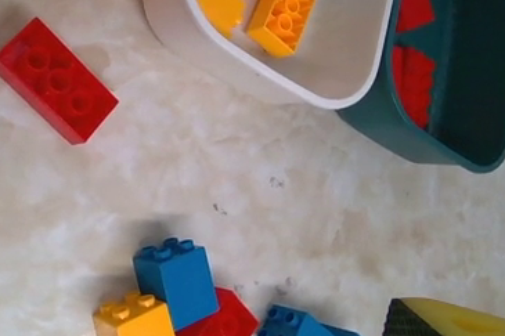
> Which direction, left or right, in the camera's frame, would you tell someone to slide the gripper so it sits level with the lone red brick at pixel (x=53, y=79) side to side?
Left.
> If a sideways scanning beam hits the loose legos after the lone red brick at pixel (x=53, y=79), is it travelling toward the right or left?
Right.
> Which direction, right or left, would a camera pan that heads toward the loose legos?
Left.
